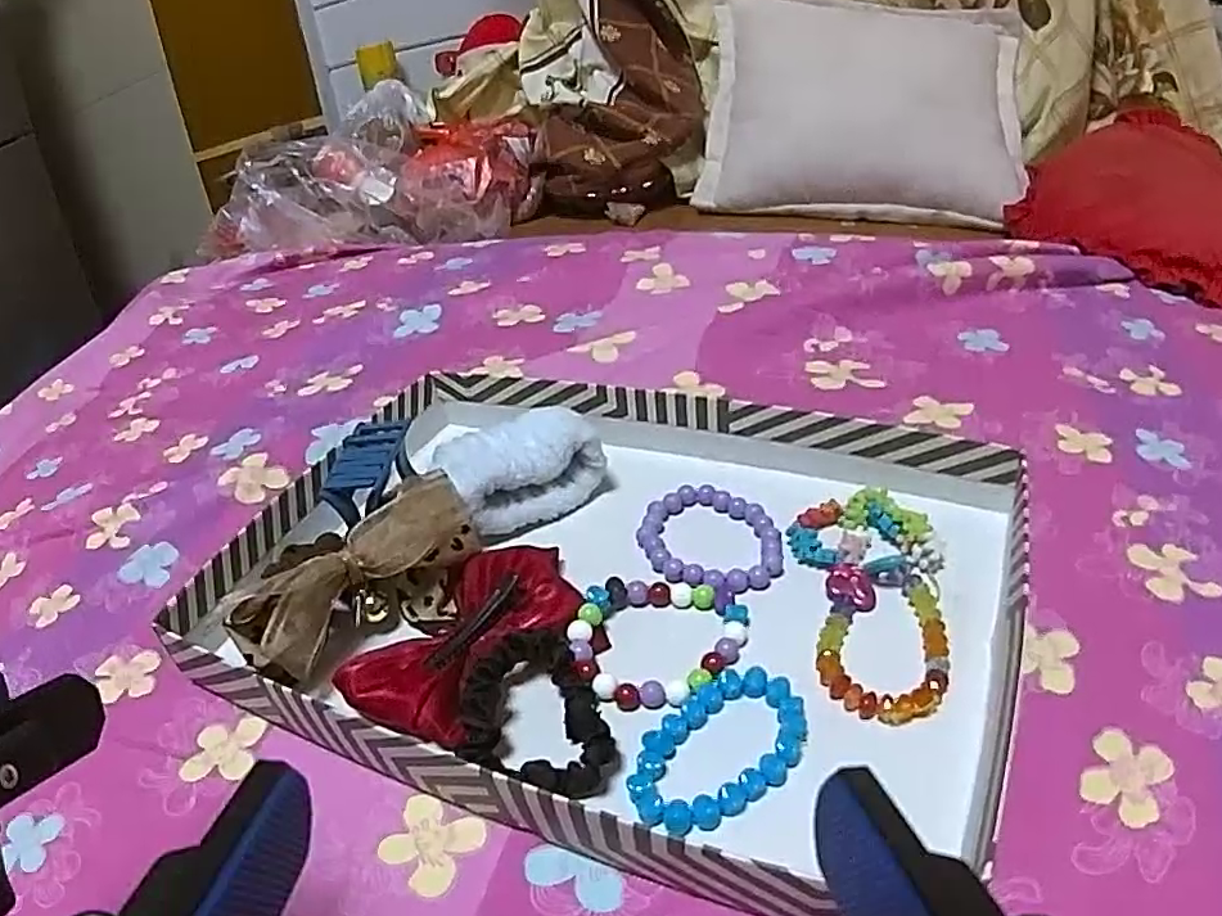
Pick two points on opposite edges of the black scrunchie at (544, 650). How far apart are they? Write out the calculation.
Real span ≈ 5.4 cm
Edge pixels: (464, 681), (608, 729)
Apparent span = √((608 − 464)² + (729 − 681)²) = 152 px
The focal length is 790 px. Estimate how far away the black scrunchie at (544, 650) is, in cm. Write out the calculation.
Depth = focal length × real span ÷ apparent span = 790 × 5.4 ÷ 152 = 28.1 cm
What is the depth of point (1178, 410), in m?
0.372
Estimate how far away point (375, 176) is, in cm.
92.5
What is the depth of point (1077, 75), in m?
0.692
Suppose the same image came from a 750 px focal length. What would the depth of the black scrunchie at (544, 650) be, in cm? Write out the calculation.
Depth = focal length × real span ÷ apparent span = 750 × 5.4 ÷ 152 = 26.6 cm
